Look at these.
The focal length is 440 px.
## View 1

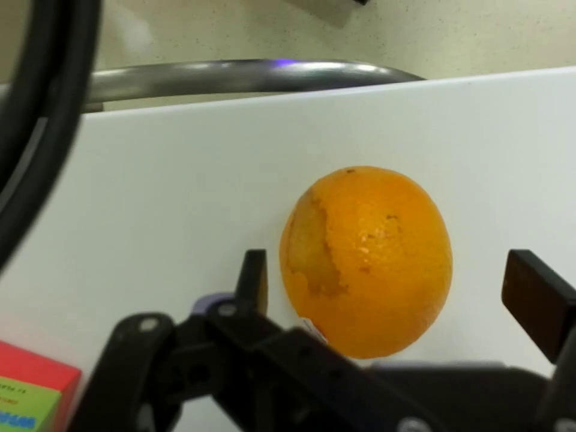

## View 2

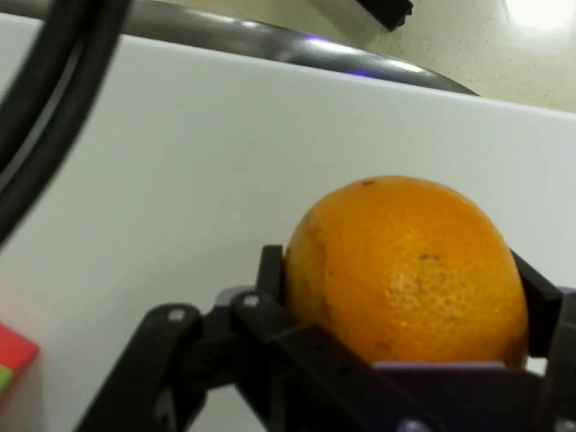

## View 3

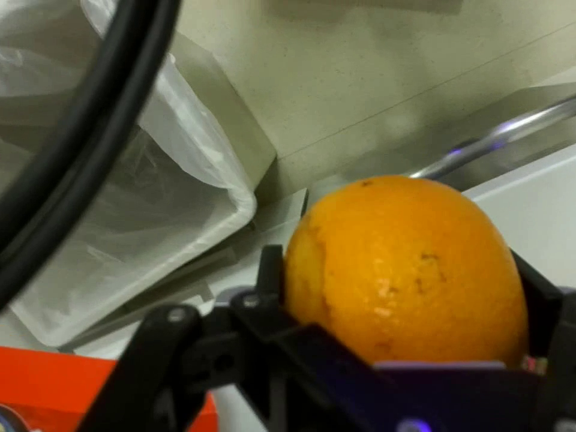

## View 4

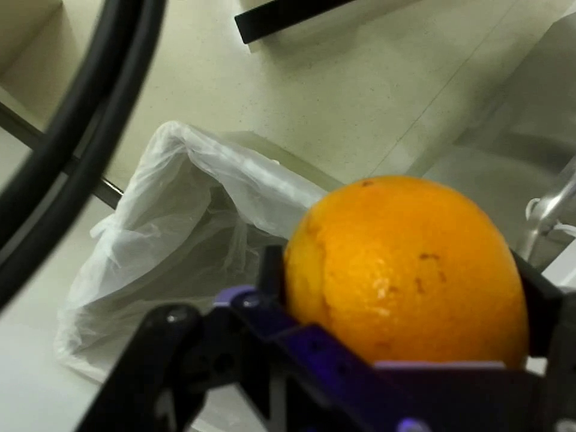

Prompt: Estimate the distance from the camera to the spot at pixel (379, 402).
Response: 7.4 centimetres

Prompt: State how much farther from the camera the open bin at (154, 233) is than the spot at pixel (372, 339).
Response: 54.4 centimetres

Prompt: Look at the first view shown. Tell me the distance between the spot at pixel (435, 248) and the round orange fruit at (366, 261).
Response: 3.3 centimetres

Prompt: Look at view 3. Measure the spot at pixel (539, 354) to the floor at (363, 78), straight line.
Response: 119.6 centimetres

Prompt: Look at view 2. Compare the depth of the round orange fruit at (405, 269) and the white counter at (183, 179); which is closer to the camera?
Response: the round orange fruit

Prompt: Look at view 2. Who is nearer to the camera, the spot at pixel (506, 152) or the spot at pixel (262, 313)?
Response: the spot at pixel (262, 313)

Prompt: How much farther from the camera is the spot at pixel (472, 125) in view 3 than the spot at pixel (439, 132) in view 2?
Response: 84.5 centimetres

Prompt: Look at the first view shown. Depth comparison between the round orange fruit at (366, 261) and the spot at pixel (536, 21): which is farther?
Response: the spot at pixel (536, 21)

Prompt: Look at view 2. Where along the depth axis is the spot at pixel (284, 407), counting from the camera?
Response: 10.1 centimetres

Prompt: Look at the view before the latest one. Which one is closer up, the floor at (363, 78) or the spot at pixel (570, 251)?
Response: the spot at pixel (570, 251)

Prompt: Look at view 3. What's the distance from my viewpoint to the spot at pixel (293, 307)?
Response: 13.1 centimetres

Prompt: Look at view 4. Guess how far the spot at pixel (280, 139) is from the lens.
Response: 127.6 centimetres

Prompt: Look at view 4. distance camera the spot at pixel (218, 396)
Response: 75.2 centimetres

